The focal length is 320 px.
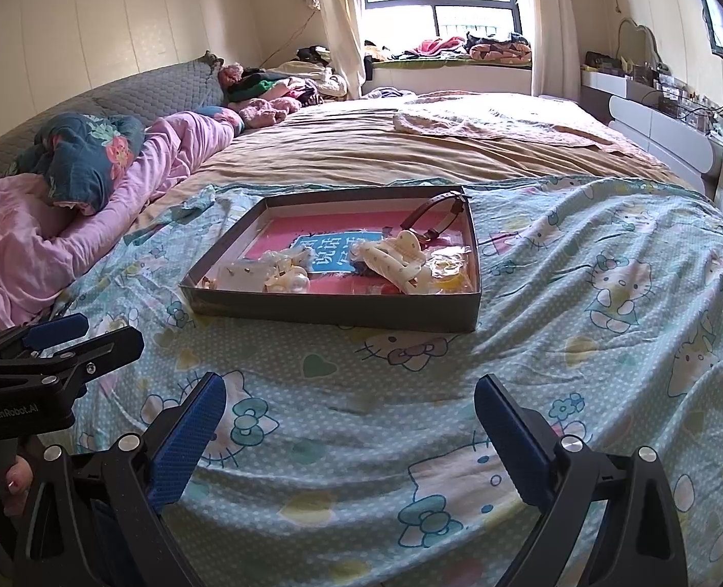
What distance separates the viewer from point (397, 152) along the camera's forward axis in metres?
0.642

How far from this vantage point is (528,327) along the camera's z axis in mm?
237

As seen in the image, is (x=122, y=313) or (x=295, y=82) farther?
(x=295, y=82)

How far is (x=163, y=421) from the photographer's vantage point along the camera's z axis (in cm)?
7.6

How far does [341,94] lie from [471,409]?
246.1cm

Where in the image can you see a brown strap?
(432,216)

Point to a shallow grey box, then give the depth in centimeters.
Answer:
(332, 315), 27.0 centimeters

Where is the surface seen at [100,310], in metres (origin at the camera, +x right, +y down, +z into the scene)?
(-0.396, 0.026, 0.353)

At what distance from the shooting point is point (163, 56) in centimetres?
134.0

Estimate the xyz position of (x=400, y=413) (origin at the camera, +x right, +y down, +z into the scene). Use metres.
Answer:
(0.027, 0.082, 0.204)

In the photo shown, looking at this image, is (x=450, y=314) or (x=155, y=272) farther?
(x=155, y=272)

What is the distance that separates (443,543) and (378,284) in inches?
9.26

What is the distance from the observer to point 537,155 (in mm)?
546

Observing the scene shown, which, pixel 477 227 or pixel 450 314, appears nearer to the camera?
pixel 450 314

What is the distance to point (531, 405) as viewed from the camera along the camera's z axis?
18.7 cm

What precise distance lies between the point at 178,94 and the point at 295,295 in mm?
1952

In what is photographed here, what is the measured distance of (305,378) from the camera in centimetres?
23.9

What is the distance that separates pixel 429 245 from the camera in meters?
0.352

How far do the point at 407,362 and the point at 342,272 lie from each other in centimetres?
13.4
